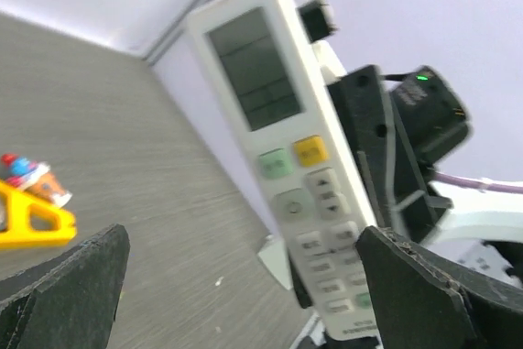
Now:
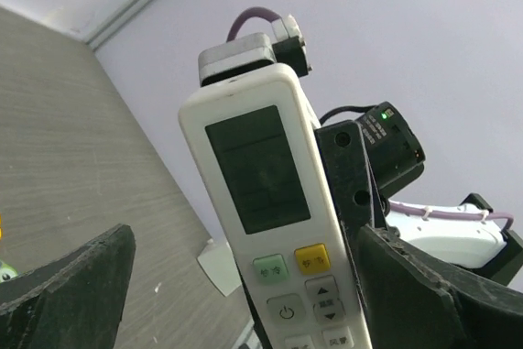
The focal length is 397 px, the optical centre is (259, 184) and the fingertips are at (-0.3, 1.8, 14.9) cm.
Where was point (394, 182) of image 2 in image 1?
[438, 146]
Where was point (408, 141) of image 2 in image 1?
[445, 99]
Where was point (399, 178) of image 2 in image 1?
[444, 140]
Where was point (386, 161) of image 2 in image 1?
[425, 122]
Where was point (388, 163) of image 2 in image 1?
[427, 124]
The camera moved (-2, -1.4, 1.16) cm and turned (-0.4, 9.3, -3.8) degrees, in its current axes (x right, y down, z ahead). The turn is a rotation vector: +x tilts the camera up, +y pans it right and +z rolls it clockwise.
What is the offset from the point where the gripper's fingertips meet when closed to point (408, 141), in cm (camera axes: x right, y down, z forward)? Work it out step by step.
In image 1: (445, 99)
Lens distortion: small
Without the rotation = (445, 99) rotated by (0.4, -9.3, 3.8) degrees = (376, 111)
Shift in x = 376 − 408 = -32 px
Pixels from centre = 376 − 259 = 117 px
Depth = (focal length × move right − pixels from centre × move ahead) ÷ shift = (397 × (-2) − 117 × 1.16) ÷ (-32) = (-794 − 135.72) ÷ (-32) = -929.72 ÷ (-32) = 29.1 cm
Right of the camera = (x − centre x) × depth ÷ focal length = (408 − 259) × 29.1 ÷ 397 = 10.9 cm
Down from the camera = (y − centre y) × depth ÷ focal length = (141 − 184) × 29.1 ÷ 397 = -3.2 cm
From the fingertips = (right, down, depth) − fingertips = (10.9, -3.2, 29.1) − (-0.3, 1.8, 14.9) = (11.2, -5.0, 14.2) cm
Between the fingers? no
